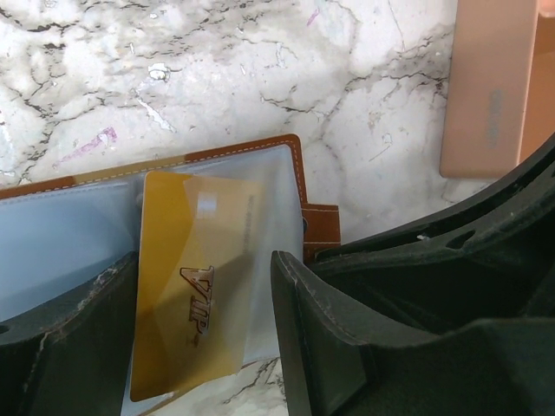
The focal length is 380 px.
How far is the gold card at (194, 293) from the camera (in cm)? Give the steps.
True span ≈ 8.5 cm
Endpoints: (185, 389), (205, 177)
Span in the image = sqrt((205 - 185)^2 + (389 - 177)^2) = 213 px
Distance = focal length * true span / span in the image = 380 * 8.5 / 213 = 15.2 cm
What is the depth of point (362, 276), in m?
0.149
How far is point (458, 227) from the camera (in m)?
0.141
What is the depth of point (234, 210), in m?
0.157
